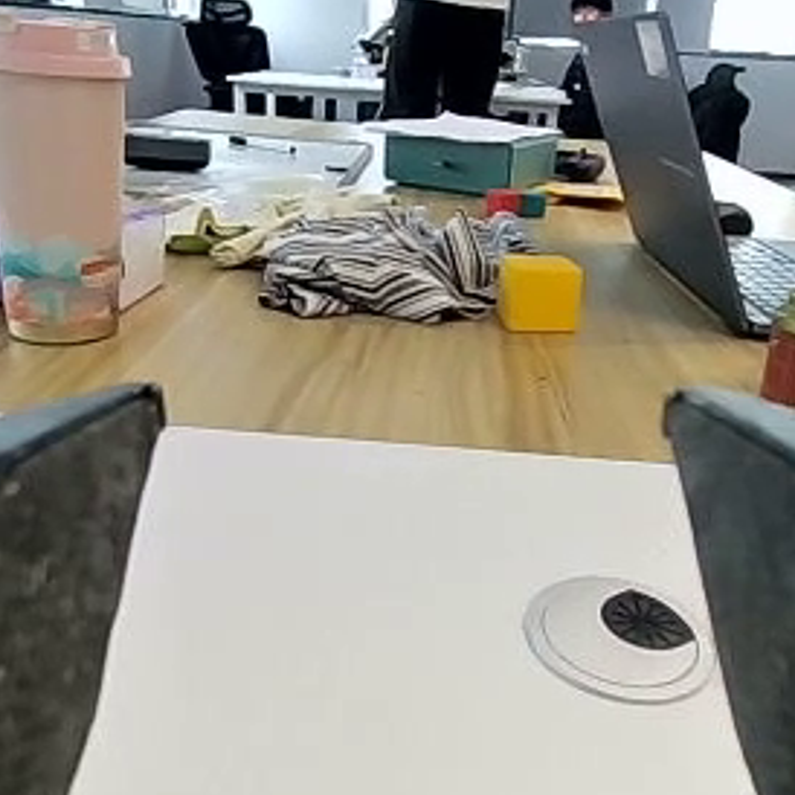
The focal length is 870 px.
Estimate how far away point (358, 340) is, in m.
0.56
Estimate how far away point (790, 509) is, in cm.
7.1
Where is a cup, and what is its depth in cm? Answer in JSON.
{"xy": [53, 172], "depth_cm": 50.0}
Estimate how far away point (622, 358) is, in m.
0.56
